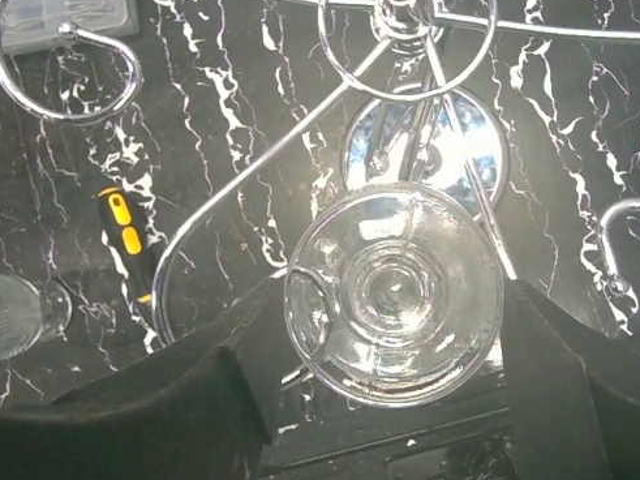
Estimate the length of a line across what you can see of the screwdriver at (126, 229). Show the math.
True size ≈ 9.3 cm
Edges: (109, 187), (151, 287)
Size in pixels = √((151 - 109)² + (287 - 187)²) = 108 px
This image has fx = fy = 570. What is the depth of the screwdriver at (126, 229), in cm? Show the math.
Depth = focal length · true size / size in pixels = 570 · 9.3 / 108 = 49.1 cm
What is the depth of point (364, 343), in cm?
14.2
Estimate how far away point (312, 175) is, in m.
0.504
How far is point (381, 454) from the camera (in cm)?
49.1
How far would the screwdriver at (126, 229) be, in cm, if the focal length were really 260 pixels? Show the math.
Depth = focal length · true size / size in pixels = 260 · 9.3 / 108 = 22.4 cm
